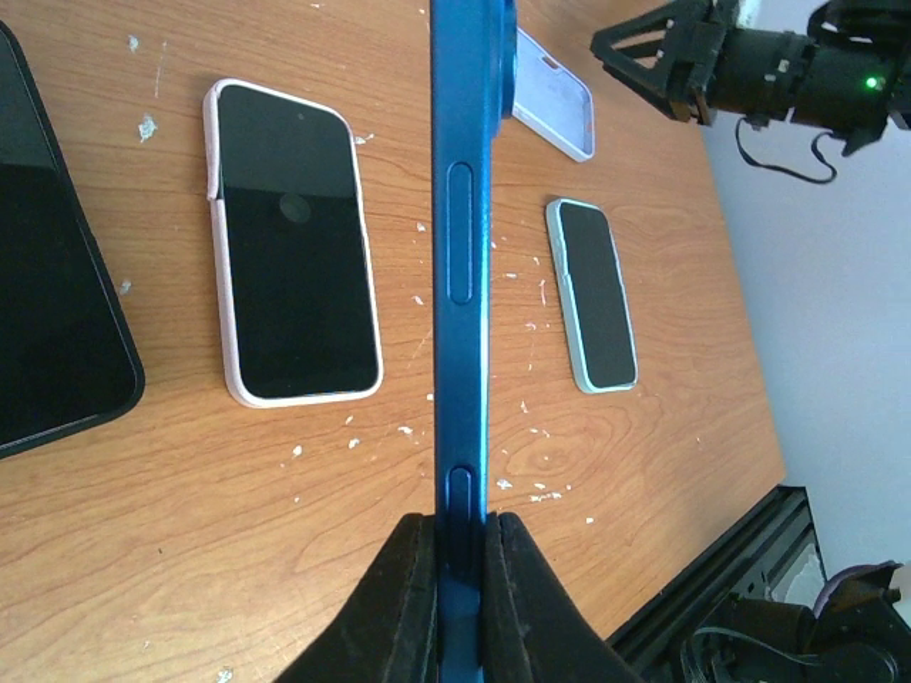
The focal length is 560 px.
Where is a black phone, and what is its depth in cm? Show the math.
Location: (292, 249)
Edges: (276, 92), (307, 403)
Span in the image = sqrt((307 - 276)**2 + (403 - 92)**2) = 313 px
Physical span ~ 15.0 cm
Distance from the camera = focal length * physical span / span in the image = 560 * 15.0 / 313 = 26.8 cm
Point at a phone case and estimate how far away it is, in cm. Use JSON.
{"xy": [209, 106], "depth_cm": 24.3}
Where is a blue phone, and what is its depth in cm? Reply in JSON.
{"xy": [473, 32], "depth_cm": 6.6}
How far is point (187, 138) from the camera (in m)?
0.244
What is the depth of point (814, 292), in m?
0.680
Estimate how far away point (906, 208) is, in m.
0.616
